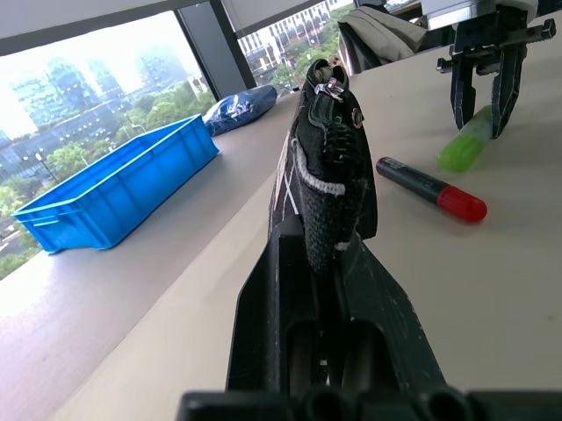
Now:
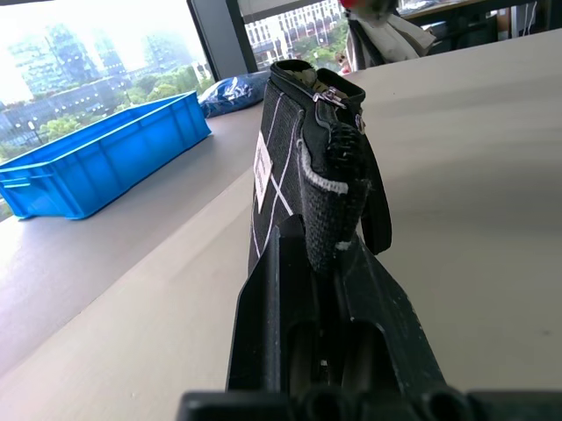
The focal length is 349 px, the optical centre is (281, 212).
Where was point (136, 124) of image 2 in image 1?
[149, 154]
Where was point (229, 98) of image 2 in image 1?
[232, 116]
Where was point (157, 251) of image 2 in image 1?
[187, 274]
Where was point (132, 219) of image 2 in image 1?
[157, 245]
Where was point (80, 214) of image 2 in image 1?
[107, 244]
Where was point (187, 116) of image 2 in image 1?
[195, 139]
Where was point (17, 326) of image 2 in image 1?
[70, 356]
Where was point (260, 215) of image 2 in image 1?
hidden
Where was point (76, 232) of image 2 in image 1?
[106, 262]
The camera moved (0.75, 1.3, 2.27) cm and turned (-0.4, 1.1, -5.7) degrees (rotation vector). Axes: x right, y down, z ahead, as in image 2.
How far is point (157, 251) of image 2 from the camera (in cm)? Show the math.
In image 1: (187, 274)
Lens distortion: small
Corrected for the turn = (187, 274) rotated by (0.4, -1.1, 5.7) degrees = (174, 262)
Parallax in x = 174 - 157 = 17 px
Pixels from centre = 174 - 281 = -107 px
Depth = (focal length · move right - pixels from centre · move ahead) / parallax = (349 · 0.75 - (-107) · 2.27) / 17 = (261.75 - (-242.89)) / 17 = 504.64 / 17 = 29.7 cm
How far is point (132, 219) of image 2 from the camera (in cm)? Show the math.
In image 1: (157, 245)
Lens distortion: small
Corrected for the turn = (157, 245) rotated by (0.4, -1.1, 5.7) degrees = (147, 230)
Parallax in x = 147 - 132 = 15 px
Pixels from centre = 147 - 281 = -134 px
Depth = (focal length · move right - pixels from centre · move ahead) / parallax = (349 · 0.75 - (-134) · 2.27) / 15 = (261.75 - (-304.18)) / 15 = 565.93 / 15 = 37.7 cm
